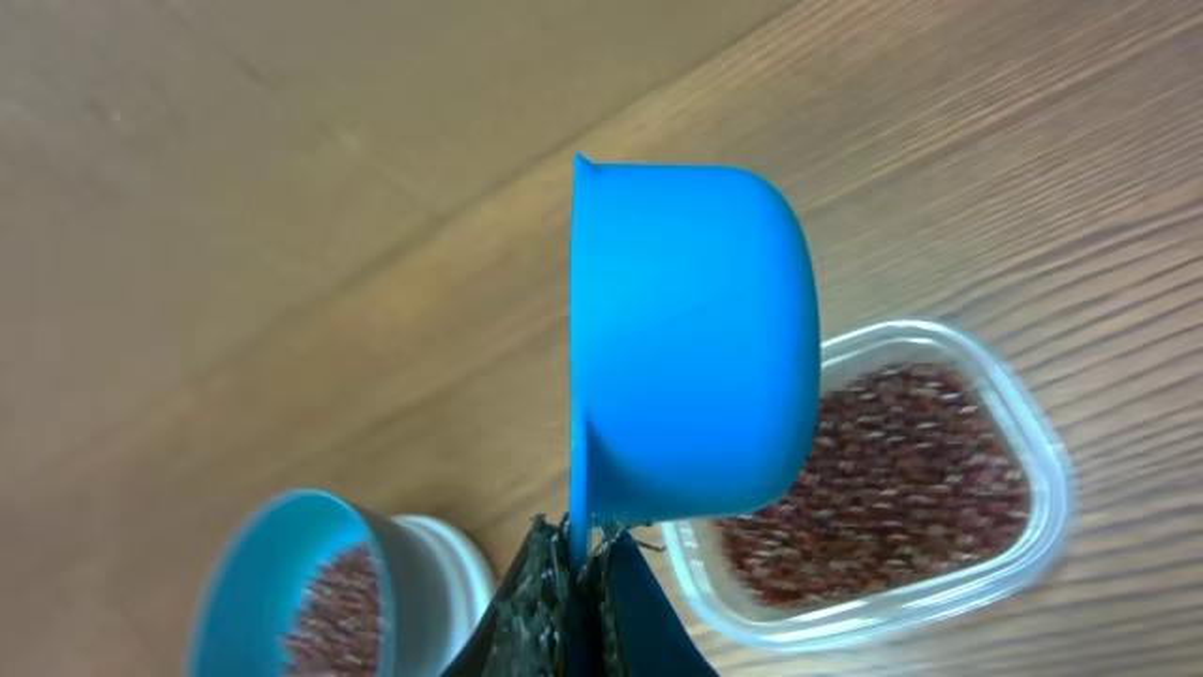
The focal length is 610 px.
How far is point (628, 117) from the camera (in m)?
0.49
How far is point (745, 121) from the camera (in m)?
0.43
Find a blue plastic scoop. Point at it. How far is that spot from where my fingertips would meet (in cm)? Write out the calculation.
Where the fingertips would meet: pixel (594, 559), depth ≈ 9.5 cm
Blue plastic scoop: pixel (696, 307), depth ≈ 10.7 cm
Ahead = object depth − fingertip depth = 10.7 − 9.5 = 1.2 cm
Right of the fingertips ≈ 1.8 cm
Down from the fingertips ≈ -4.0 cm
Distance = √(ahead² + right² + down²) = √(1.2² + 1.8² + (-4.0)²) = 4.5 cm
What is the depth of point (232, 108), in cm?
41.7
